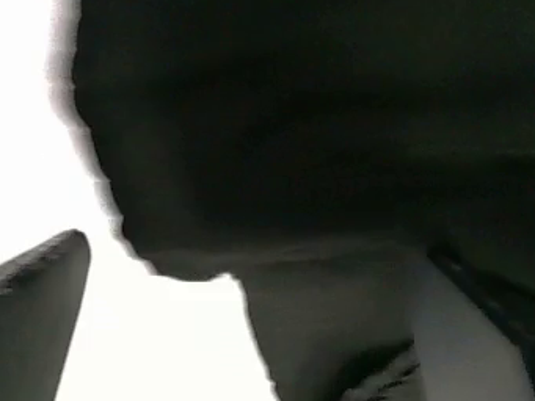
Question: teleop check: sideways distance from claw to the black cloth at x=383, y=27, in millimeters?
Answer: 30 mm right

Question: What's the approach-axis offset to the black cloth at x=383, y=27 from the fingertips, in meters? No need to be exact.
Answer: 0.03 m

